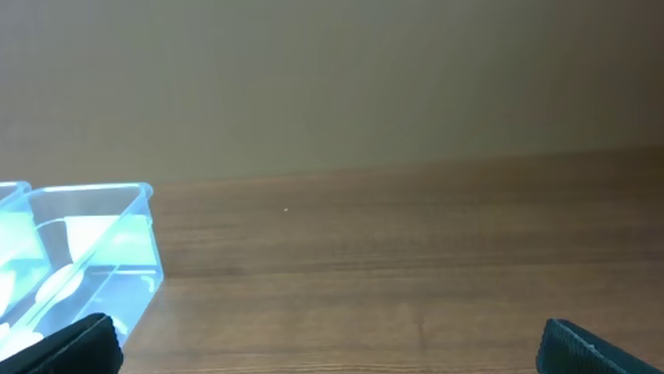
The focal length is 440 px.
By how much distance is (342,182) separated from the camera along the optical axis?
0.587 metres

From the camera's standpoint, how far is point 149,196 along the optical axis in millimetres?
400

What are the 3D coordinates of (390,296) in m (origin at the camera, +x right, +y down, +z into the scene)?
(0.051, 0.096, 0.381)

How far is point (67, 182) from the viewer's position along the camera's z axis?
2.089 ft

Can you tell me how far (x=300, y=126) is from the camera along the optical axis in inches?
23.36

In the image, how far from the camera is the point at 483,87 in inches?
22.29

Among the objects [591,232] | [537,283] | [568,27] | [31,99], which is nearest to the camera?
[537,283]

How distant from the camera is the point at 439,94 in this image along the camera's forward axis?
1.874ft

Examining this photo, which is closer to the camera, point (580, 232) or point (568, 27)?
point (580, 232)

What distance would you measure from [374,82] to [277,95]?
0.420 ft

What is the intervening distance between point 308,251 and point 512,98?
34.2 centimetres

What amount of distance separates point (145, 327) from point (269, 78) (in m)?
0.334

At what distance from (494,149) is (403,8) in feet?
0.759

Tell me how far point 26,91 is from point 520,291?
645mm

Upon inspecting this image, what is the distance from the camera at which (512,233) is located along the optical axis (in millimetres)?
449

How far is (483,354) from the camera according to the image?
1.041 feet

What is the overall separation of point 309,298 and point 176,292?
5.11 inches

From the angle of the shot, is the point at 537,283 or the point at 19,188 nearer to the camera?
the point at 537,283

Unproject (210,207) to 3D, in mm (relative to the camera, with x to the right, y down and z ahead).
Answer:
(-157, 26, 562)

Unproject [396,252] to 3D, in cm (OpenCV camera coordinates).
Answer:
(6.5, 6.6, 44.0)

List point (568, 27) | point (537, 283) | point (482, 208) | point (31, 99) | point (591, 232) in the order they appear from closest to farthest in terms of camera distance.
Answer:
1. point (537, 283)
2. point (591, 232)
3. point (482, 208)
4. point (568, 27)
5. point (31, 99)

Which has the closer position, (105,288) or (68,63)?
(105,288)

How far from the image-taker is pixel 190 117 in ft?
1.929
